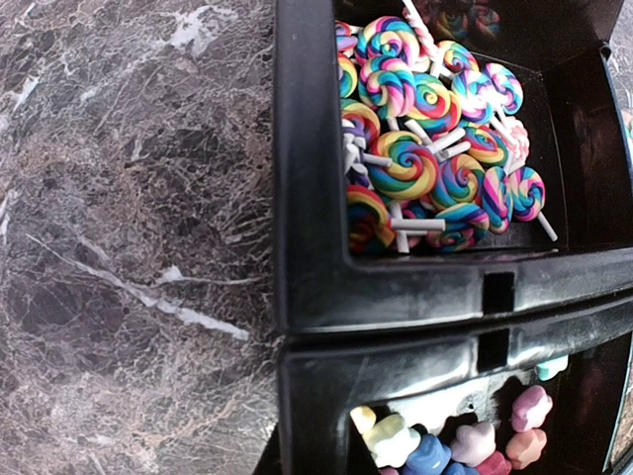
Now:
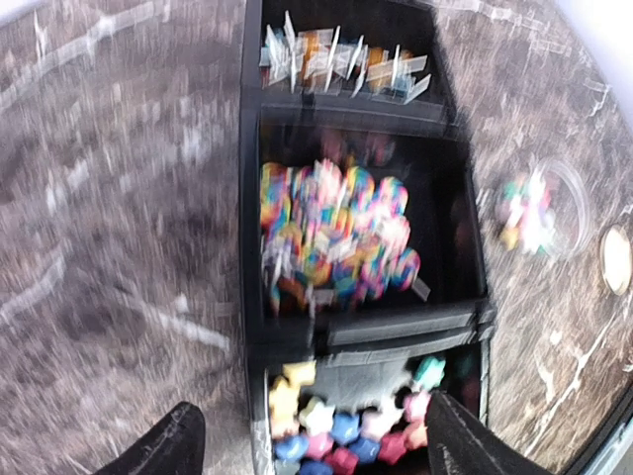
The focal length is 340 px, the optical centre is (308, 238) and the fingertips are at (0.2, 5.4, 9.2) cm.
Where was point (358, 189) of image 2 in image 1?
[458, 64]
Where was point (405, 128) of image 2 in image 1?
out of view
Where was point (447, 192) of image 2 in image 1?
[570, 90]
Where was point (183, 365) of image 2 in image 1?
[180, 370]
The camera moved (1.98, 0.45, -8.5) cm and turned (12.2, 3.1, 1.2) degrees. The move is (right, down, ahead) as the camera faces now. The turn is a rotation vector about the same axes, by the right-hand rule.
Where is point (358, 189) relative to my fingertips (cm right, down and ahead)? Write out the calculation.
In image 1: (458, 64)
Lens distortion: too large to triangulate
Depth by eye ≈ 23.5 cm
Right of the camera = (x - centre x) * depth / focal length = (358 - 308) * 23.5 / 340 = 3.5 cm
Down from the camera = (y - centre y) * depth / focal length = (189 - 238) * 23.5 / 340 = -3.4 cm
From the fingertips = (right, down, depth) - fingertips = (3.5, -3.4, 23.5) - (0.2, 5.4, 9.2) = (3.3, -8.8, 14.3) cm
Between the fingers? no
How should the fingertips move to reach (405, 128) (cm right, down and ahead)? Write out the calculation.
In image 1: out of view, so can't triangulate
Depth by eye ≈ 18.3 cm
Right of the camera ≈ 5.6 cm
Down from the camera ≈ -6.4 cm
From the fingertips = (right, down, depth) - fingertips = (5.6, -6.4, 18.3) - (0.2, 5.4, 9.2) = (5.4, -11.8, 9.1) cm
Between the fingers? no
